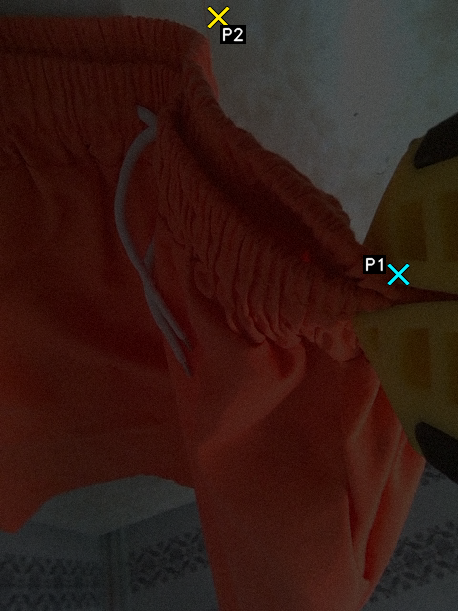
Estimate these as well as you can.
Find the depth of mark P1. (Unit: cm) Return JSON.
{"result_cm": 7.0}

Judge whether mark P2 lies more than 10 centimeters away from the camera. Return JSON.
{"result": true}

